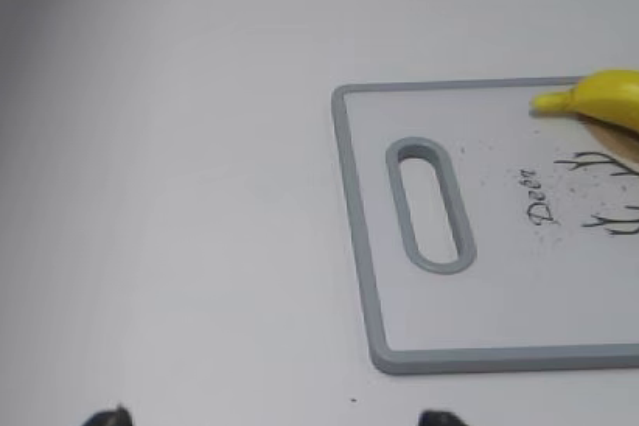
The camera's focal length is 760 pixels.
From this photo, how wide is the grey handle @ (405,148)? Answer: About 4.0 cm across.
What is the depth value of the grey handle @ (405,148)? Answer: 49.2 cm, roughly.
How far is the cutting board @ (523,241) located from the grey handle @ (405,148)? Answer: Around 9.9 cm, point to point.
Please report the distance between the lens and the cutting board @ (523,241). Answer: Close to 43.9 cm.
